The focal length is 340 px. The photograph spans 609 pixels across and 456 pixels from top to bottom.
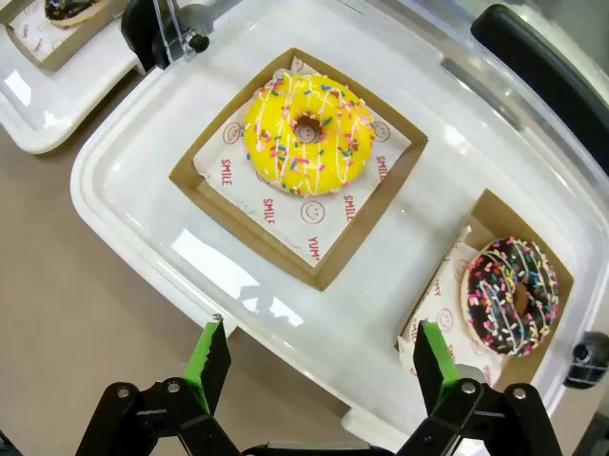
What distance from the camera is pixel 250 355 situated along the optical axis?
24.0 cm

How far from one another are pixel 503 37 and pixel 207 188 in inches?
8.30

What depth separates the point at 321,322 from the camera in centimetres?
24.2

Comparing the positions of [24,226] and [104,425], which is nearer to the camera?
[104,425]

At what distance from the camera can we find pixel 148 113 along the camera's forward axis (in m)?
0.239

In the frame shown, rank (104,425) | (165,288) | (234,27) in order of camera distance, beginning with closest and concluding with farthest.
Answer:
(104,425), (165,288), (234,27)

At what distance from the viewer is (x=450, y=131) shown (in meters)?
0.282

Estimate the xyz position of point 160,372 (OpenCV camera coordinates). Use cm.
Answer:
(-10.9, 10.3, 23.0)

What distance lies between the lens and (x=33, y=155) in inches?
9.52

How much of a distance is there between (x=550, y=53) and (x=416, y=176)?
8.04 inches

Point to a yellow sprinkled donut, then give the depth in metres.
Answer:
[308, 133], 0.241 metres

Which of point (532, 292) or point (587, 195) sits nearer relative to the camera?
point (532, 292)

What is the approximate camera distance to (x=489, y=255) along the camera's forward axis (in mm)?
236

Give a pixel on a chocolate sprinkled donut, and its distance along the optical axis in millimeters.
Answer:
[512,294], 227 millimeters

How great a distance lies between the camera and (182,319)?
0.784 feet

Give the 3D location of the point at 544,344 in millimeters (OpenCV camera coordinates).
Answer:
(202, 91, 231)

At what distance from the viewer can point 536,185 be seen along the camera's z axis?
28.5cm

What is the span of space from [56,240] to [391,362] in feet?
0.940

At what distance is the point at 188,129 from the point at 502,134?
0.284 metres
